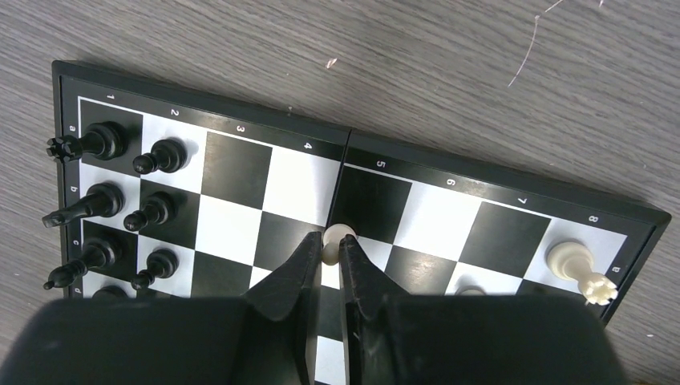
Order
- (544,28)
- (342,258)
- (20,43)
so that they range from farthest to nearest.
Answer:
(20,43), (544,28), (342,258)

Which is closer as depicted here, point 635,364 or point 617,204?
point 617,204

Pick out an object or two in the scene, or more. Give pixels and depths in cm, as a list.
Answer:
- cream rook (579, 265): 14.3 cm

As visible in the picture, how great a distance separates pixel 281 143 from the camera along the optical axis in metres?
0.156

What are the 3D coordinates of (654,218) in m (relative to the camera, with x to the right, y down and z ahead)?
(0.136, 0.009, 0.146)

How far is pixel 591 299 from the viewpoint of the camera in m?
0.132

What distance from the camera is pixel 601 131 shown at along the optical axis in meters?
0.153

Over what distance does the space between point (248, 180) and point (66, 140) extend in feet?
0.246

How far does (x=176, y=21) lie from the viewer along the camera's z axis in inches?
6.32

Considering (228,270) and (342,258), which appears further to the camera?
(228,270)

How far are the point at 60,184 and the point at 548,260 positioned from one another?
24.2 centimetres

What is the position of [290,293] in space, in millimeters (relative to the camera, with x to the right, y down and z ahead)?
(-10, 22, 80)

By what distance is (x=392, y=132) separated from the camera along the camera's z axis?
0.540 ft

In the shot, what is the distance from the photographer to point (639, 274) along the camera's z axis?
171mm

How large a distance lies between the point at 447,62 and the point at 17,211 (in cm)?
25.6

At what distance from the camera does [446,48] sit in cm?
15.0

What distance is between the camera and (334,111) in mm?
165

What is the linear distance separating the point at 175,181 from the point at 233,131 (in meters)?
0.040
